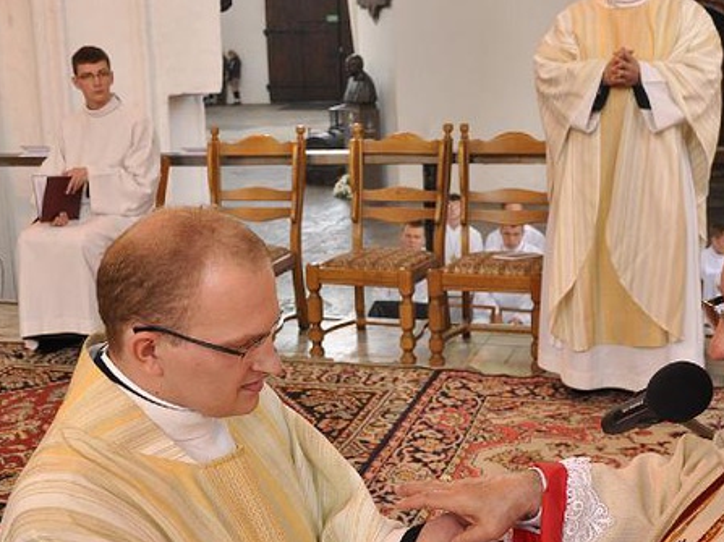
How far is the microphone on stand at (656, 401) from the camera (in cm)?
203.5
